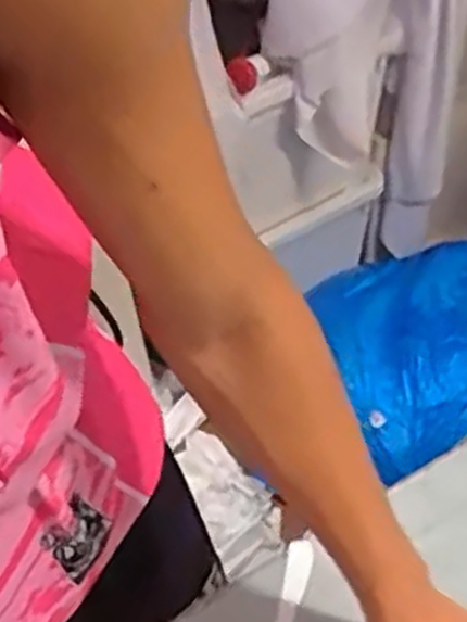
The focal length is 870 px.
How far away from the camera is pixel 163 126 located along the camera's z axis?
0.289 meters

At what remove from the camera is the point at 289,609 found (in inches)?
24.55

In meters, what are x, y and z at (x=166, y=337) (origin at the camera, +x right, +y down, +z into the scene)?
(-0.030, 0.014, 0.408)

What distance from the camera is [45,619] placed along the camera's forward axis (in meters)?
0.569

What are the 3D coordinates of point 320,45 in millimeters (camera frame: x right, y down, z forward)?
(128, -368, 1304)

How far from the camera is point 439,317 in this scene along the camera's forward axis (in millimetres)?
1377

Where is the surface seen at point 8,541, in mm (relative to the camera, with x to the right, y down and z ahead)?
(-129, 133, 497)

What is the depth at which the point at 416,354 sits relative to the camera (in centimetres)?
132.6

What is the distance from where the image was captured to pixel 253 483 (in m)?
1.494

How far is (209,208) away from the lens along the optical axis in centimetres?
34.4

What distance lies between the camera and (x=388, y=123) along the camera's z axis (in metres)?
1.619

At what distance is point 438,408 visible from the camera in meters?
1.321
